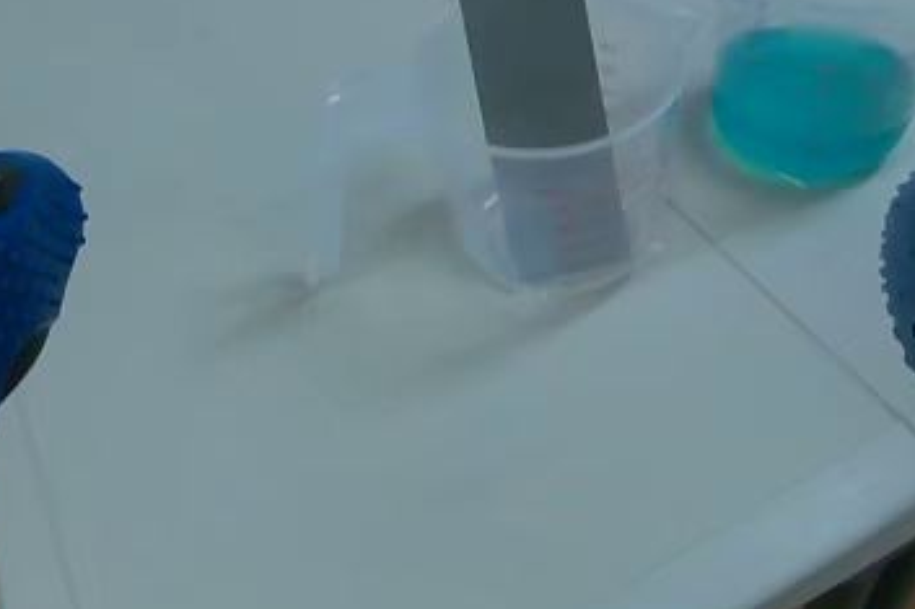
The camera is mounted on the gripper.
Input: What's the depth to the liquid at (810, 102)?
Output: Estimated at 38.4 centimeters.
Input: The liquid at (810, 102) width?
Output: Close to 7.3 centimeters.
